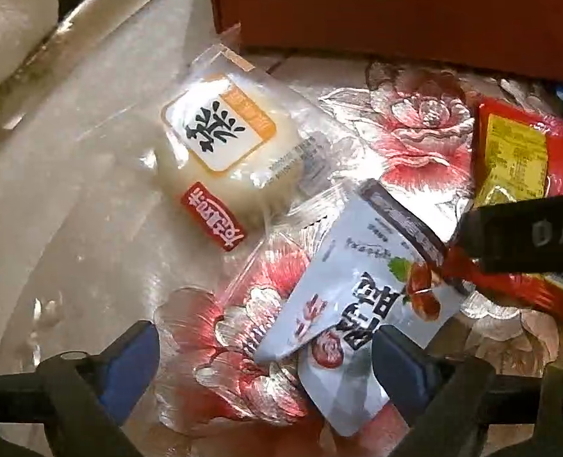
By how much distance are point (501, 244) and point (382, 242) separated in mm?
73

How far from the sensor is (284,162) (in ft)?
0.59

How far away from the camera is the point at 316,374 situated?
0.18 meters

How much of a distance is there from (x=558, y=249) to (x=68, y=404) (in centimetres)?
11.2

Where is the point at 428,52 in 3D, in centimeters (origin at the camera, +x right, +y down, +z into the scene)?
(7.5, -8.9, 22.5)

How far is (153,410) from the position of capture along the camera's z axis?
18.9 cm

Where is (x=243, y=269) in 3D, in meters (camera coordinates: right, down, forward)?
(-0.016, 0.017, 0.201)

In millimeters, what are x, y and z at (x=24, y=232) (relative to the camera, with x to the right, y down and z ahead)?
(-126, 3, 212)

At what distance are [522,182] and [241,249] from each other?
12.9cm

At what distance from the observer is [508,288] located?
18.4 centimetres

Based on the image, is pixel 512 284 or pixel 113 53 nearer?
pixel 512 284

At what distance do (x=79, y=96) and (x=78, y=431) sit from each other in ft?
0.68

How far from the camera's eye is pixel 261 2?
0.652ft

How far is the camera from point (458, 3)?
19.0 centimetres

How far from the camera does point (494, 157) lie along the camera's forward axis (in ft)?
0.66

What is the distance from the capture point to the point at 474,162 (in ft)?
0.72

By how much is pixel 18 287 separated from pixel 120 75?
0.399 ft

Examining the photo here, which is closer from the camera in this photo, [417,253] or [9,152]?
[417,253]

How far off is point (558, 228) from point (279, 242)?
0.393 feet

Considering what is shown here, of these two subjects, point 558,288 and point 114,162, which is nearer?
point 558,288

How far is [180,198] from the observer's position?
0.18 metres
